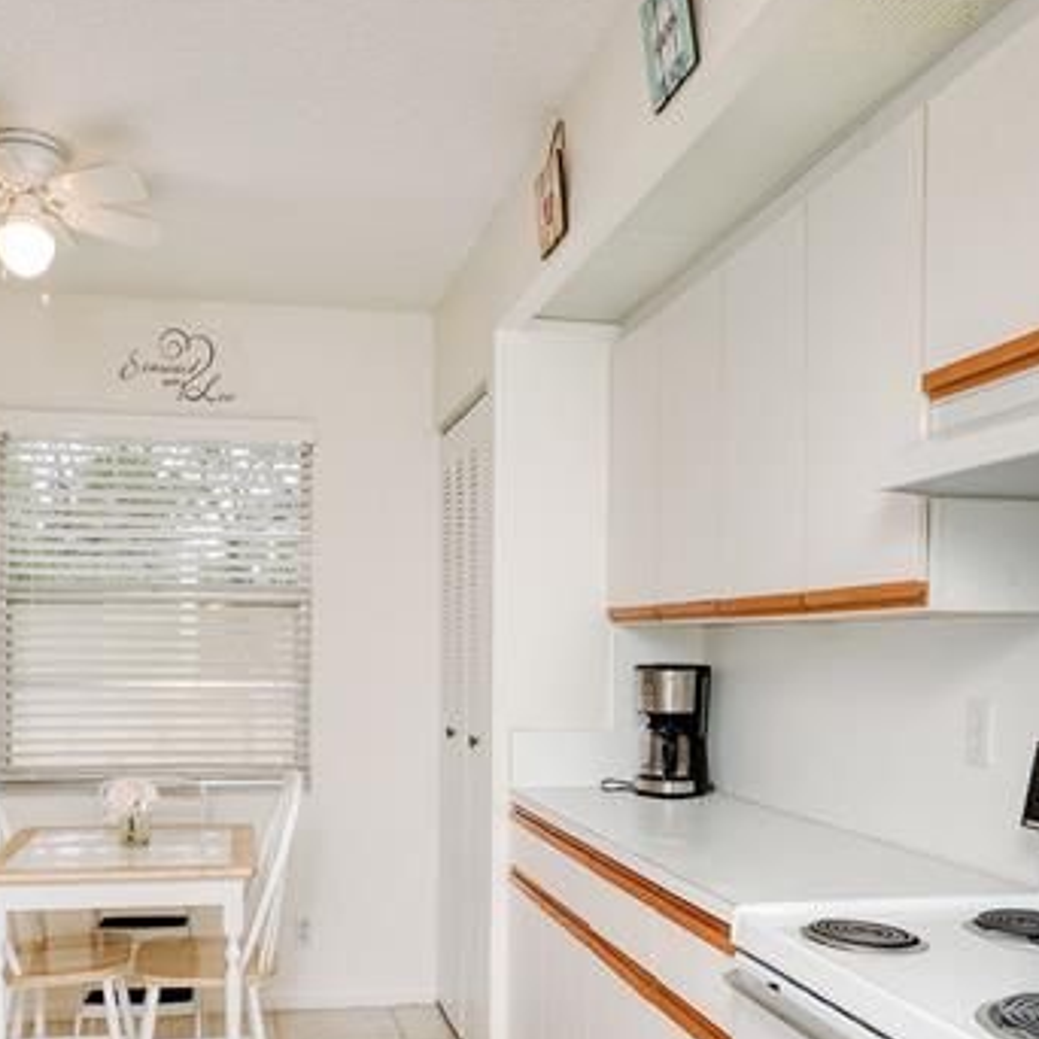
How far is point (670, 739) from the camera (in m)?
2.887
